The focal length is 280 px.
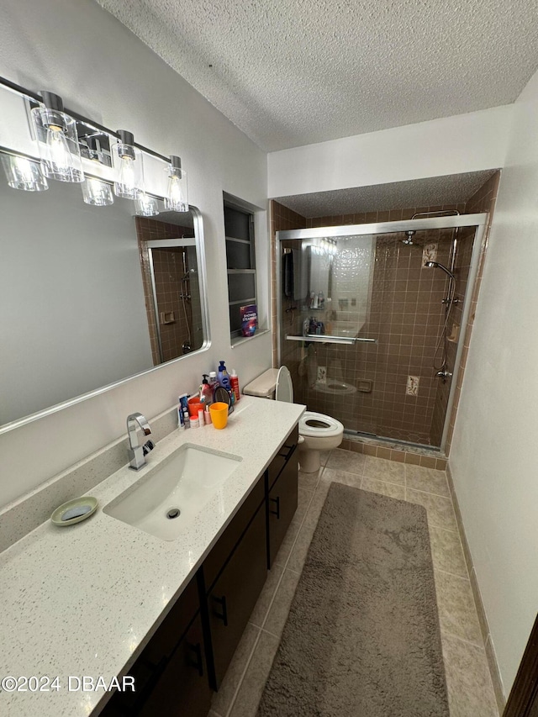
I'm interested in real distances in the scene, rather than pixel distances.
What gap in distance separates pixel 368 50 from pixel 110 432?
1.91 meters

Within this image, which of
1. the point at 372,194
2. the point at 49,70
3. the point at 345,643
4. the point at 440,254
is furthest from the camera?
the point at 440,254

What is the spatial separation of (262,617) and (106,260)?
5.73ft

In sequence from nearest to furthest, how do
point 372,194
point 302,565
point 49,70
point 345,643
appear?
point 49,70, point 345,643, point 302,565, point 372,194

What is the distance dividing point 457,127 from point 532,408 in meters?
1.68

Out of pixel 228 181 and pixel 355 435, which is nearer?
pixel 228 181

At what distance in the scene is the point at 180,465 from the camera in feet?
4.16

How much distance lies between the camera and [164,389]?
4.51 ft

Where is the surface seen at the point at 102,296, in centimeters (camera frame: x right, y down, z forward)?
(-67, -25, 114)

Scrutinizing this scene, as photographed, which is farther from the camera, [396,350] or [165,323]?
[396,350]

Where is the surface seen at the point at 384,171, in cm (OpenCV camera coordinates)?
(76, -123, 185)

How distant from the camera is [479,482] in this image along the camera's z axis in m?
1.50

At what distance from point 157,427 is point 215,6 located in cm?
162

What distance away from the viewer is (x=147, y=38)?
110cm

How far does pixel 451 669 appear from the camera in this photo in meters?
1.16

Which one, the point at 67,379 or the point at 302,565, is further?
the point at 302,565

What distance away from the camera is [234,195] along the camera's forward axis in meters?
1.76

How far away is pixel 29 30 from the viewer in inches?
31.4

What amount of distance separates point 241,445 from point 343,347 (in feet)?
6.27

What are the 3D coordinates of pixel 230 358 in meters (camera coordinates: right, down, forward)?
(-0.25, 0.00, 1.87)

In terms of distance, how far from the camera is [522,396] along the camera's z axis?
3.72 ft

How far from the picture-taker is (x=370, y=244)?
2.46m

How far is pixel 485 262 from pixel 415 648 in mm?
2098
